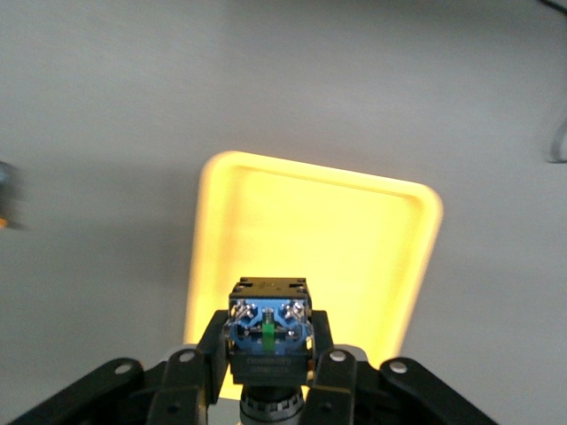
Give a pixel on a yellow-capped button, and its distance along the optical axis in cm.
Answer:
(267,340), 14.1 cm

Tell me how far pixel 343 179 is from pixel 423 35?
173 millimetres

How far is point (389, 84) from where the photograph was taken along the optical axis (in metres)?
0.375

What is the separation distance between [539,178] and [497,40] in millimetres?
168

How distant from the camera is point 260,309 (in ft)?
0.468

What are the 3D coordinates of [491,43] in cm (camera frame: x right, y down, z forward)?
(21.9, -18.2, 36.3)

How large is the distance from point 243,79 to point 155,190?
0.166 metres

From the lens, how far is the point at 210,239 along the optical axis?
0.403 metres

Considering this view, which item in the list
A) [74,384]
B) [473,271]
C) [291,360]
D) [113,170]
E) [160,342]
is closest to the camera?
[74,384]

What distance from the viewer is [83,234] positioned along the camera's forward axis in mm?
427

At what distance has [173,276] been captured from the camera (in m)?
0.443

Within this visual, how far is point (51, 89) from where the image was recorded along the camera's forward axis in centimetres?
37.8

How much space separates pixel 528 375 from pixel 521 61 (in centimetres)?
42.7

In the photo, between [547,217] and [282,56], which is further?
[547,217]

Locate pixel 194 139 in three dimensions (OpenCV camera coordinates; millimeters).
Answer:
(-105, -85, 393)

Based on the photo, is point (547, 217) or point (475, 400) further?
point (475, 400)

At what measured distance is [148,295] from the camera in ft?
1.481

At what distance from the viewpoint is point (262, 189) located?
40.7 cm
